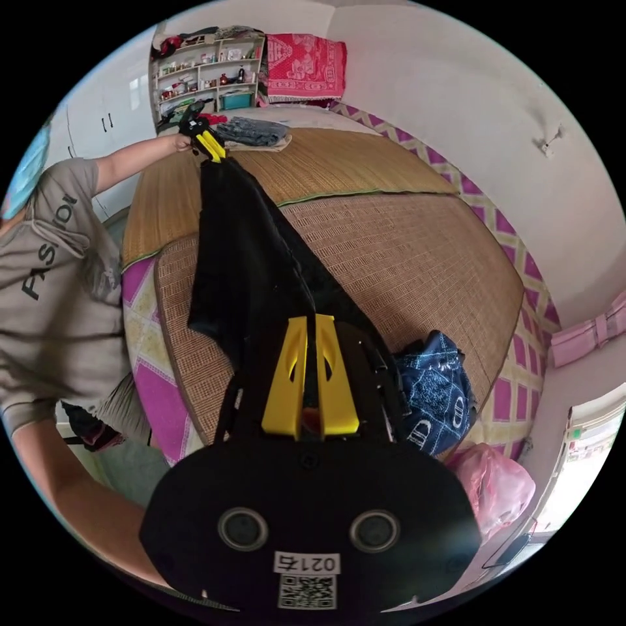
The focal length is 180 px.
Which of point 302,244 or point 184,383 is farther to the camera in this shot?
point 302,244

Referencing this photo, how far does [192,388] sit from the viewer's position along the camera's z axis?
0.379 m

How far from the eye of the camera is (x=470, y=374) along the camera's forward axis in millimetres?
546

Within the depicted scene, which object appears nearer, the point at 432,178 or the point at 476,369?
the point at 476,369

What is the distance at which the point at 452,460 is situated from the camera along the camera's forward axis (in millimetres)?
421

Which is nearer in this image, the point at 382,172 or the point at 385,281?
the point at 385,281

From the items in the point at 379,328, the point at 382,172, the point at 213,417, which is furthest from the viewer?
the point at 382,172

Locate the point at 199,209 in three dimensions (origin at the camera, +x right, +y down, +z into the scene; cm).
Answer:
(-45.1, -42.3, 56.3)

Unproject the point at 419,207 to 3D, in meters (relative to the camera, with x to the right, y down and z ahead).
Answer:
(0.591, -0.635, 0.853)

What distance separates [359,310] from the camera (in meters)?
0.504

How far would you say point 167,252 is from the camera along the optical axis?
480 mm

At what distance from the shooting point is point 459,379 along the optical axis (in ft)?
1.541

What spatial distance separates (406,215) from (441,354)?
0.706 m

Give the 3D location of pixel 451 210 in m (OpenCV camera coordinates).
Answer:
(0.980, -0.786, 0.992)

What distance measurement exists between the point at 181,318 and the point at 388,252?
28.26 inches

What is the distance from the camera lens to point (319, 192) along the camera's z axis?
2.264 feet

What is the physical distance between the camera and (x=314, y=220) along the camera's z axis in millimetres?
612

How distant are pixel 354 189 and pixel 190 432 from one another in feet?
3.635

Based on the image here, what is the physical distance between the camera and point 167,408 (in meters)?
0.346

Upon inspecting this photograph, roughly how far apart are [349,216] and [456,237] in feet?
2.403

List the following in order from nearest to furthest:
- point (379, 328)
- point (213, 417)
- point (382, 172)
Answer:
point (213, 417) < point (379, 328) < point (382, 172)

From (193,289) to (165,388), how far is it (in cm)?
27.1

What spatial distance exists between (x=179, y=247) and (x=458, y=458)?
1.202m
